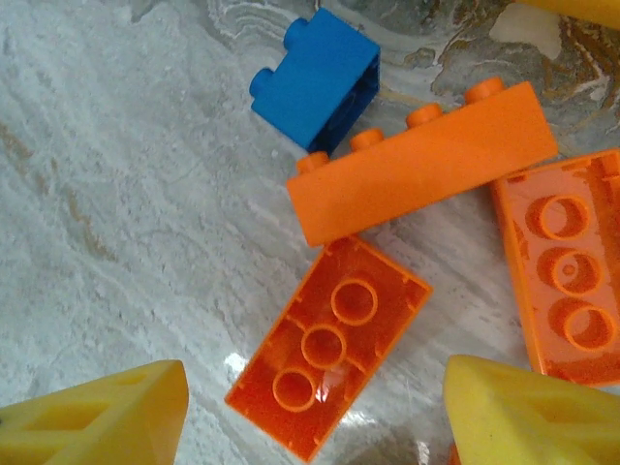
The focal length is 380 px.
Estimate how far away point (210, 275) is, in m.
0.137
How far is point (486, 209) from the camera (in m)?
0.120
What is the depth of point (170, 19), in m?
0.135
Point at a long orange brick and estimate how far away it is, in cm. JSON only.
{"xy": [420, 164], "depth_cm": 9.3}
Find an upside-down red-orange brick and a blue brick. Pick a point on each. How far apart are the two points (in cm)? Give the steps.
Upside-down red-orange brick: at (329, 344), depth ≈ 11.2 cm
Blue brick: at (315, 77), depth ≈ 9.6 cm
Difference in the image plane ≈ 7.3 cm
Depth difference = 11.2 - 9.6 = 1.6 cm
Straight-line distance = sqrt(difference in the image plane^2 + depth difference^2) = sqrt(7.3^2 + 1.6^2) = 7.5 cm
